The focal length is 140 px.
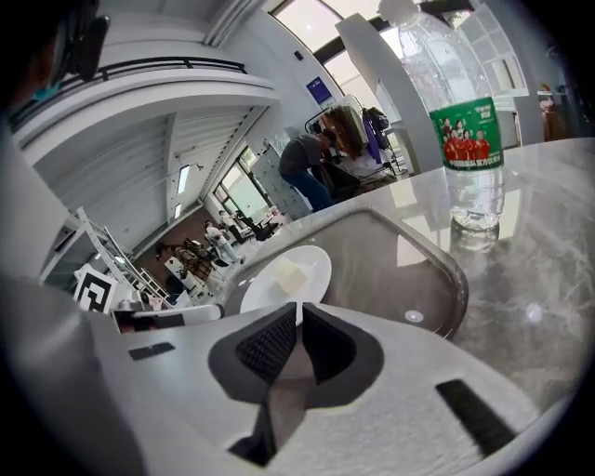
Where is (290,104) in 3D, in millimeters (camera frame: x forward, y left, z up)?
(2145, 163, 2480)

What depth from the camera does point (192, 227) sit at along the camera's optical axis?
4346 millimetres

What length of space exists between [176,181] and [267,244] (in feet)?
13.036

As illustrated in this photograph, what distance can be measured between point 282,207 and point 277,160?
3.700 ft

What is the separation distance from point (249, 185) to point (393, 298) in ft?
15.150

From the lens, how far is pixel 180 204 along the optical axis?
143.36 inches

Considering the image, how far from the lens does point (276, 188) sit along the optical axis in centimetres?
309.8

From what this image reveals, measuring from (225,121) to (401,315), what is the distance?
11.827ft

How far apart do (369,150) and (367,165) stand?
31.1cm

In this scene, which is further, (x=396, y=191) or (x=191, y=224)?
(x=191, y=224)

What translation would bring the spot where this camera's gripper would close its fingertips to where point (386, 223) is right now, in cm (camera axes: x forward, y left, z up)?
(8.4, -13.8, 6.7)

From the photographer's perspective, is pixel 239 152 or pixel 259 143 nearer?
pixel 259 143

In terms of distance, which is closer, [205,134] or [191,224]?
[205,134]

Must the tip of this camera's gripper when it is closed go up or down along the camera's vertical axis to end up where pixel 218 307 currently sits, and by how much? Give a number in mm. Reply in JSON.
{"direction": "down", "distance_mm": 40}

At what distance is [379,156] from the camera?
1.854 meters

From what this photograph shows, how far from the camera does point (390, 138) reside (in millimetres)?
1875

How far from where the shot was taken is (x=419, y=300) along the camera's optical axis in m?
0.088

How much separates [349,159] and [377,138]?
0.618 meters

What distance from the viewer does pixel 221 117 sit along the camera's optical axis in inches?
81.59

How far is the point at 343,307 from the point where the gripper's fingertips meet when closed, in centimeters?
6.3

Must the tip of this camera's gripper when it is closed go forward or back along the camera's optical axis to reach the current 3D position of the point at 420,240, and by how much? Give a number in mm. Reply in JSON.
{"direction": "forward", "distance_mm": 23}

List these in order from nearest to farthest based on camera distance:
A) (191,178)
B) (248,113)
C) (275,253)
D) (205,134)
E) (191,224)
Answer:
(275,253)
(205,134)
(248,113)
(191,178)
(191,224)

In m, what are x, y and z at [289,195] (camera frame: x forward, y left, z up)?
(3.072, 0.210, 0.833)

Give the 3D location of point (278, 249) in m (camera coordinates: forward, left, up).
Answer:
(0.341, 0.051, -0.041)

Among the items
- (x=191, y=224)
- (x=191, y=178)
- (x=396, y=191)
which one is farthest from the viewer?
(x=191, y=224)

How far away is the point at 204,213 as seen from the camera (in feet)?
15.635

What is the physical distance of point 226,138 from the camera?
289.3 cm
